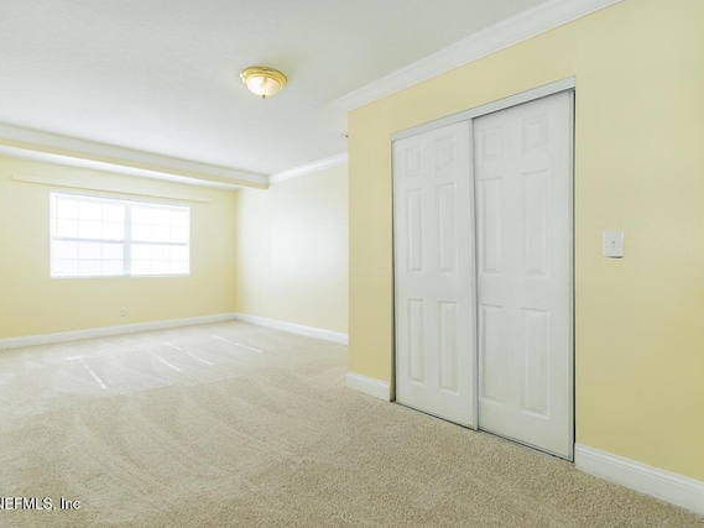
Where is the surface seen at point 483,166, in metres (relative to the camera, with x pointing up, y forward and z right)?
(0.65, 2.42, 0.86)

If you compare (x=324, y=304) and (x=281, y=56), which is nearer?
(x=281, y=56)

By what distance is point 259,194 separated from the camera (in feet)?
20.6

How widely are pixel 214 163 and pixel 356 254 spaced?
3275 millimetres

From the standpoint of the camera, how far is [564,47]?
2068 millimetres

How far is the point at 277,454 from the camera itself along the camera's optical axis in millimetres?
2076

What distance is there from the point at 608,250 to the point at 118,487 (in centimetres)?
274

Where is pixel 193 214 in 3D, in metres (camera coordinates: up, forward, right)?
(0.87, 6.21, -2.78)

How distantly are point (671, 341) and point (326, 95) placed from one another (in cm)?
283

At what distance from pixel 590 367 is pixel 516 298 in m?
0.52

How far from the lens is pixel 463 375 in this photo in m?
2.48

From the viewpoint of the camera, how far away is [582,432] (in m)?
2.00

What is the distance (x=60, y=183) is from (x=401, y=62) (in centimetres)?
480

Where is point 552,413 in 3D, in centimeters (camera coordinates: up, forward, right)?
(-86, 212, 114)

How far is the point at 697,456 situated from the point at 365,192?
2492 mm

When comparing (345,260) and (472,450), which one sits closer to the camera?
(472,450)

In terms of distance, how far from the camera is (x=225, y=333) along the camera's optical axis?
18.0ft

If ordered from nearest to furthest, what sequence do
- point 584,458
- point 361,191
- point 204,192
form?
point 584,458 < point 361,191 < point 204,192

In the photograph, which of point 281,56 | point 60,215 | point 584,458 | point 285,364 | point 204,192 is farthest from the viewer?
point 204,192

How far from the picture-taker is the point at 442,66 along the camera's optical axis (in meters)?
2.55

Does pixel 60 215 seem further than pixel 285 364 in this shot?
Yes

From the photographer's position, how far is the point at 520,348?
2.25m

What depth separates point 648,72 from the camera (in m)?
1.82
